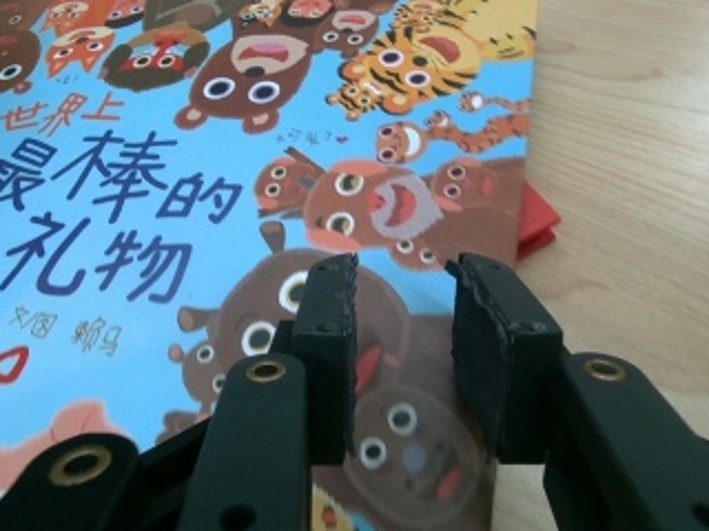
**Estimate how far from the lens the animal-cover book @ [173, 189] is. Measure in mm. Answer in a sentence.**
The estimated depth of the animal-cover book @ [173, 189] from the camera is 152 millimetres.

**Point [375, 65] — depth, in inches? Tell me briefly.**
Measured from the camera, point [375, 65] is 6.6 inches away.

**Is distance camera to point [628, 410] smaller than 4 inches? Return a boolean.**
True

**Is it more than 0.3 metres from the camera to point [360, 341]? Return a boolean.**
False

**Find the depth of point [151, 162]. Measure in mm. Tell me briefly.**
Point [151, 162] appears at a camera distance of 160 millimetres.

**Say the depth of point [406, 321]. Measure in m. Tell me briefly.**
The camera is separated from point [406, 321] by 0.117 metres.

